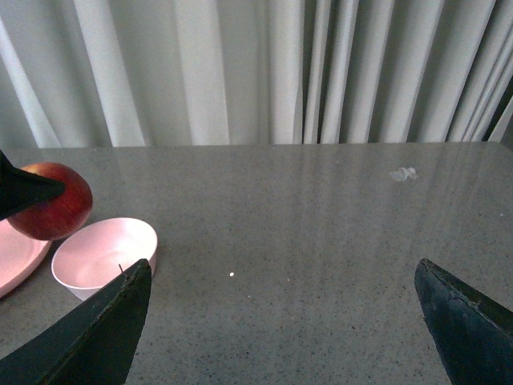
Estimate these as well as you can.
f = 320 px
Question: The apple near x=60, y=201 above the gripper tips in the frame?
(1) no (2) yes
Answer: (2) yes

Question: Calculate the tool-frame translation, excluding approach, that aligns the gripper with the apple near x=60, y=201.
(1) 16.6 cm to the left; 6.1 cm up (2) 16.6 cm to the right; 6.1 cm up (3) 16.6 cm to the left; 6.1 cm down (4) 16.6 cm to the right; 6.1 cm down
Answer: (3) 16.6 cm to the left; 6.1 cm down

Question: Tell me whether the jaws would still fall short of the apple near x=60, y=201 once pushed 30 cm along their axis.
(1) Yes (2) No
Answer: (2) No

